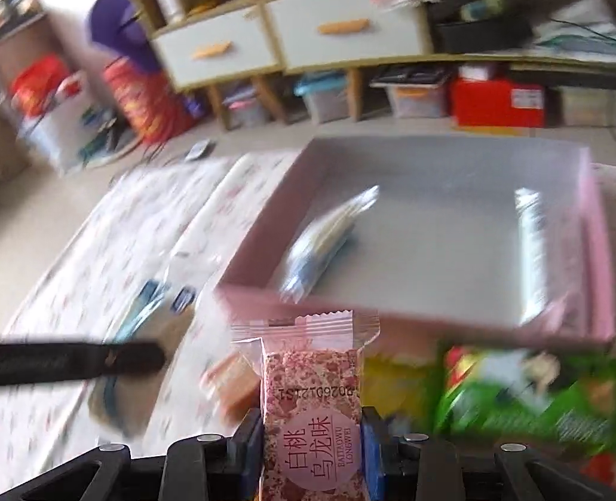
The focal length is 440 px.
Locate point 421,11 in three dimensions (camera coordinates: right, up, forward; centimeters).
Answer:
(25.2, 55.4, 89.5)

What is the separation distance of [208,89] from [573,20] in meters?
1.047

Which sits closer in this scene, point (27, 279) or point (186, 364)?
point (186, 364)

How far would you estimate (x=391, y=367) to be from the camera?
0.242m

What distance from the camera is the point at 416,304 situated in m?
0.304

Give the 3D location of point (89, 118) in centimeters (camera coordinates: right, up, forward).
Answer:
(-91.0, 57.9, 166.5)

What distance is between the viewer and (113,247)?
0.481 meters

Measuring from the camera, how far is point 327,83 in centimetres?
117.6

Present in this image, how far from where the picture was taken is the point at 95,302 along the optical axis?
0.418 meters

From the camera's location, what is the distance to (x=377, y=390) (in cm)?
22.8

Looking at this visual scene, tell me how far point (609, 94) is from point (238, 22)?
3.099ft

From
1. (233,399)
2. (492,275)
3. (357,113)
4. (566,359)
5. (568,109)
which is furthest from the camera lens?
(357,113)

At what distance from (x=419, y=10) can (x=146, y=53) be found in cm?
87.6

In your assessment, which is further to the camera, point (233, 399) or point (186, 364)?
point (186, 364)

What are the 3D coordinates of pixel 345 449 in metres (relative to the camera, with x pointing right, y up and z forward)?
(0.010, -0.053, 0.111)

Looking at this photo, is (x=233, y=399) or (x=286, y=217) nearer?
(x=233, y=399)

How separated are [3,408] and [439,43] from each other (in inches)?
42.28

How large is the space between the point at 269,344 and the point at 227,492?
0.180 ft

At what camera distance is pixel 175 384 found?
0.310 meters

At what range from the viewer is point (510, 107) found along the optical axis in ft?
3.173

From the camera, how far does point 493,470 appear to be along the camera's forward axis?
7.6cm

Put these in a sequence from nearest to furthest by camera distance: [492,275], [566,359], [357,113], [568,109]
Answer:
[566,359], [492,275], [568,109], [357,113]

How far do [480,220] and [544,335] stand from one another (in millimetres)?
152
